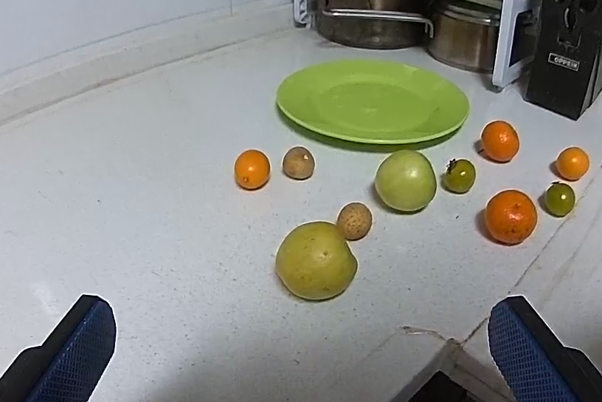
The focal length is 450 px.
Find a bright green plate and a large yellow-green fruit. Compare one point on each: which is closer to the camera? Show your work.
Bright green plate: pixel (353, 100), depth ≈ 53.4 cm
Large yellow-green fruit: pixel (313, 263), depth ≈ 26.9 cm
Depths: 26.9 < 53.4
Closer to the camera: large yellow-green fruit
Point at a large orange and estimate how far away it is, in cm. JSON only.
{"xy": [510, 216], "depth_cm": 31.3}
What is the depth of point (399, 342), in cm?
25.9
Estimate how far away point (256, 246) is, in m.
0.335
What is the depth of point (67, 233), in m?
0.345
